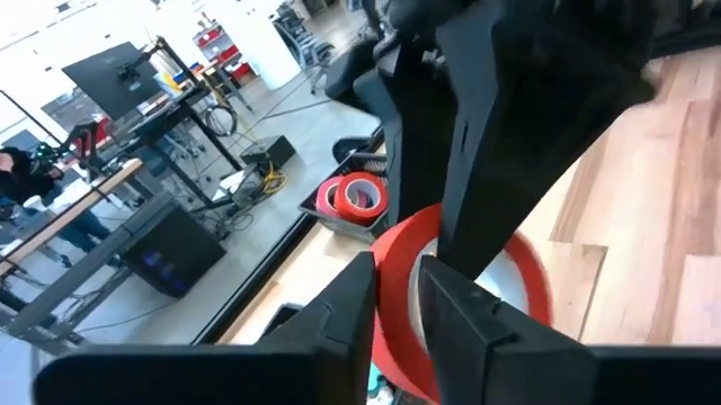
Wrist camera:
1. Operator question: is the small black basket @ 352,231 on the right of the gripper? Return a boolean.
False
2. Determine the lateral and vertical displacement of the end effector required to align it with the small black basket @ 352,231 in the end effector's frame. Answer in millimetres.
24 mm left; 113 mm down
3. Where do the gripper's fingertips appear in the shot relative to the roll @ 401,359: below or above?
Above
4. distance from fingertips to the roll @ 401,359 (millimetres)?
25 mm
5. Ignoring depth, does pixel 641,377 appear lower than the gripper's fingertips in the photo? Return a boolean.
True
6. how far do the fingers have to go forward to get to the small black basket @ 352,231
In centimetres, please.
28.2 cm
